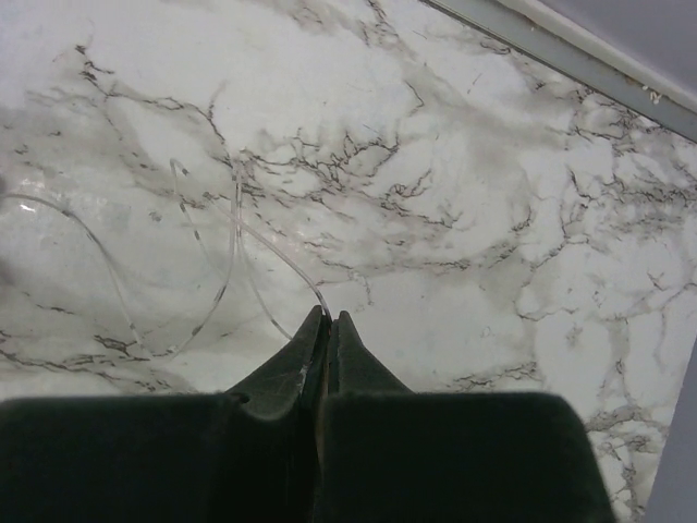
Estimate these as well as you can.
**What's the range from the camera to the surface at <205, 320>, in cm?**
Around 20.5 centimetres.

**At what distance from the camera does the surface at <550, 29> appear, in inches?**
Its depth is about 10.2 inches.

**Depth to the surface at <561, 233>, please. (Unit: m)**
Roughly 0.282 metres from the viewpoint.

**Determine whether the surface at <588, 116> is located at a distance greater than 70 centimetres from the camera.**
No

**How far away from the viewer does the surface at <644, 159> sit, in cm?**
That's 30.2 centimetres.

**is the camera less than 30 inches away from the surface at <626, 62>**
Yes

